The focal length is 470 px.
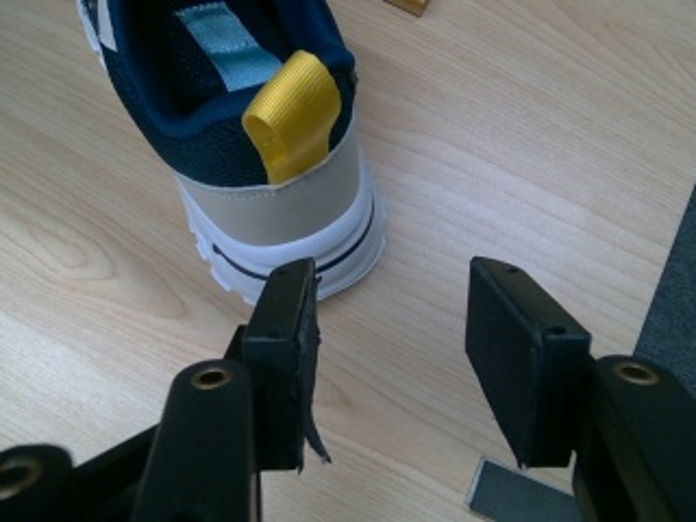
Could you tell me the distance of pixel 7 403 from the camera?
19.5 cm

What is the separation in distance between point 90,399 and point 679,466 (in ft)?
0.677

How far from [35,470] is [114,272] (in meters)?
0.167

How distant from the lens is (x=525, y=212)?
0.222 meters

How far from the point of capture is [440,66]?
23.8cm

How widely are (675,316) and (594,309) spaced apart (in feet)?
2.682

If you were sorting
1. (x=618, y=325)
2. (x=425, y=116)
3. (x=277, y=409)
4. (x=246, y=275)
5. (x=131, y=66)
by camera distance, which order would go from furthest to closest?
1. (x=425, y=116)
2. (x=618, y=325)
3. (x=246, y=275)
4. (x=131, y=66)
5. (x=277, y=409)

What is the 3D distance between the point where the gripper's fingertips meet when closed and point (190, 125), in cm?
6.8

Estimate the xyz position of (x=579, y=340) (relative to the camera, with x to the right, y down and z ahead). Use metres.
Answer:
(0.036, 0.012, 0.072)

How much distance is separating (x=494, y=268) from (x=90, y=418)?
0.179m

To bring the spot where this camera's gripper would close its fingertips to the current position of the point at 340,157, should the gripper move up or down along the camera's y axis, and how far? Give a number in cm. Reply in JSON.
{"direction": "up", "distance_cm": 3.9}

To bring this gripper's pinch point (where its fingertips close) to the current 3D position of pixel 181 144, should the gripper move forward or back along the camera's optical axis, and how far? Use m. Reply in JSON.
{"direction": "forward", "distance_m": 0.020}

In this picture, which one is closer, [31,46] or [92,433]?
[92,433]

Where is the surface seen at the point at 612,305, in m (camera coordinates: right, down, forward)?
(0.120, 0.020, 0.212)

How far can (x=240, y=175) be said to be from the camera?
0.448ft

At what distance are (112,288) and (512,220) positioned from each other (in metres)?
0.183

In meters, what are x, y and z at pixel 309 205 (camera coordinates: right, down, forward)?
(-0.012, -0.018, 0.154)

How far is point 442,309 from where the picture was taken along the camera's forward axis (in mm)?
210

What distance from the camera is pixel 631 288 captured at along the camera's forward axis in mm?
214

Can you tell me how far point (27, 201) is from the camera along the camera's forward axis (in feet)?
0.705

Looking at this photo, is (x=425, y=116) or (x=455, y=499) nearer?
(x=455, y=499)

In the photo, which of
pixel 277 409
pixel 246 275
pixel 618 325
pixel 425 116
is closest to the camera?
pixel 277 409

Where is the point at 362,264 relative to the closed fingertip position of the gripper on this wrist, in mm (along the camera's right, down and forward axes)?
(-4, -5, 82)

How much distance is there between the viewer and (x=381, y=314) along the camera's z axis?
0.208 meters

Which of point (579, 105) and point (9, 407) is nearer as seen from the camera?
point (9, 407)

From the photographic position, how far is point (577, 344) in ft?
0.236

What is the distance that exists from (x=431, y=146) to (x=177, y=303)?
0.453ft
